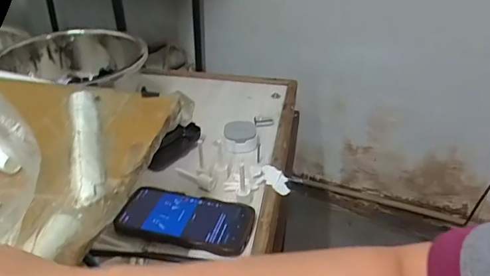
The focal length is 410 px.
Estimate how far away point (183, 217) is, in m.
0.522
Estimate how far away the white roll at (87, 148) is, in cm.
39.0
